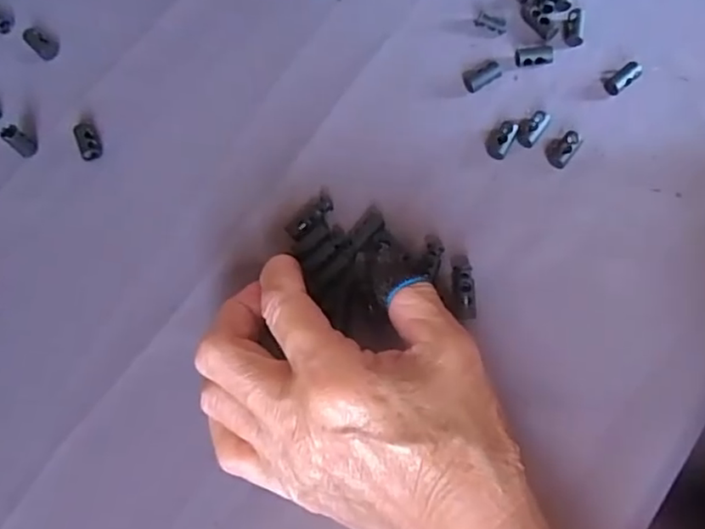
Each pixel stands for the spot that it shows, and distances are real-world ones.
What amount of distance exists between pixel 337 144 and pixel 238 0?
0.11 m

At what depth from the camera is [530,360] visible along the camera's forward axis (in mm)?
271

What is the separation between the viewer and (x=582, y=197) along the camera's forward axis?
0.942 feet

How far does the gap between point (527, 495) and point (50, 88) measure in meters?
0.31

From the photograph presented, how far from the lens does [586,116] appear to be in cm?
30.2

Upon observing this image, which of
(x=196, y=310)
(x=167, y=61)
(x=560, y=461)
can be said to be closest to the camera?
(x=560, y=461)

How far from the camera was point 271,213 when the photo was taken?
11.86 inches

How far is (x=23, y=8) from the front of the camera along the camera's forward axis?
341mm

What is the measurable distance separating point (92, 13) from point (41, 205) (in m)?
0.12

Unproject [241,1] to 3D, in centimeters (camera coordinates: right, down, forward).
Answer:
(-6.3, -15.0, 34.3)

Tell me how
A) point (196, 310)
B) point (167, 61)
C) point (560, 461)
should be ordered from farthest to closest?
point (167, 61), point (196, 310), point (560, 461)

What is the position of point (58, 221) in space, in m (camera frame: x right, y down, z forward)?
(-0.145, -0.021, 0.305)

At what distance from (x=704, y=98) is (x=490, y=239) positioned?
133mm

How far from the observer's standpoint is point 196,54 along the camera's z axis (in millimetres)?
333

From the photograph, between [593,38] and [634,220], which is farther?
[593,38]

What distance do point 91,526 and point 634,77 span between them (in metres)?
0.33

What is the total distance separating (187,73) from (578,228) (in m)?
0.22

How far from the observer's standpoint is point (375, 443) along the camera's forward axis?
210mm

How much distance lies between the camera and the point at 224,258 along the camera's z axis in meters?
0.30

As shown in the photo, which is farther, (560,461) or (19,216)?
(19,216)

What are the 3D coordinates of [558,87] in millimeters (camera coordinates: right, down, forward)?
(107, -92, 309)

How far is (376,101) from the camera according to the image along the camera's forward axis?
1.028 feet

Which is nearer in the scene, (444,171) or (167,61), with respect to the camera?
(444,171)
